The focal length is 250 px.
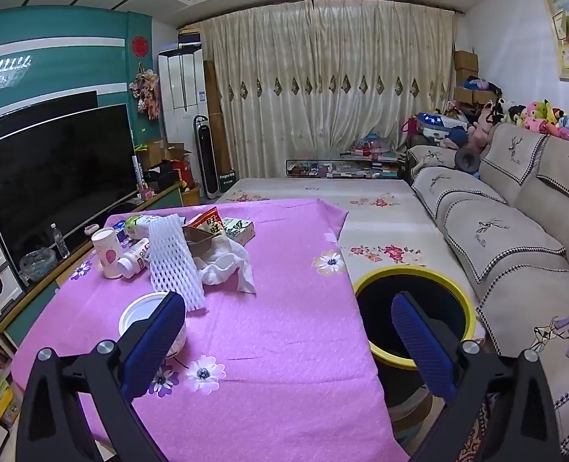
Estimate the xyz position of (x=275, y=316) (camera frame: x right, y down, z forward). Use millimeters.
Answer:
(-12, 115, 322)

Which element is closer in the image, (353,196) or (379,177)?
(353,196)

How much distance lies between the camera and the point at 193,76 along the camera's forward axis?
86.29 inches

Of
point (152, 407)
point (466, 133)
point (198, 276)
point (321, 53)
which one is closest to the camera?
point (152, 407)

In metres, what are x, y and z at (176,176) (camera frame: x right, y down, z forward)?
(-1.054, -0.521, 2.233)

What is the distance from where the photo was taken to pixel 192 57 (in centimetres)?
207.9

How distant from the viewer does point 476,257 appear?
859 millimetres

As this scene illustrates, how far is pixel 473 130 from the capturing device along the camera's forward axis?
1.64 m

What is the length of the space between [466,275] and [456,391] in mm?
1292

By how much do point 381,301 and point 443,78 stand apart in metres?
2.83

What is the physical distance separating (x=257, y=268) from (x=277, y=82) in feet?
8.89

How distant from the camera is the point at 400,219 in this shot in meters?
1.59

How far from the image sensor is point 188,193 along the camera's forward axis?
2.37 m

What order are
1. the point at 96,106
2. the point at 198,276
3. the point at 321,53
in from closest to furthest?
the point at 198,276 → the point at 96,106 → the point at 321,53

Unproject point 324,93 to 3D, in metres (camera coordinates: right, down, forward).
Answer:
(0.440, -1.533, 2.477)

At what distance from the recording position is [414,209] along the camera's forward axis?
1.72 m

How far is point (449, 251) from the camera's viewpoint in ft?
3.93

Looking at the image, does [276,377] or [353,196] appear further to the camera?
[353,196]

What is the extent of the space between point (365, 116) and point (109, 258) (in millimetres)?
2769

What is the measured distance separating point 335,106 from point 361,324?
8.965 ft

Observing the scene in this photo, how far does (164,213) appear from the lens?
0.60m

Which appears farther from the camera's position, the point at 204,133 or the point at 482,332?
the point at 204,133

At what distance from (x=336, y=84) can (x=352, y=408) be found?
287.3 centimetres
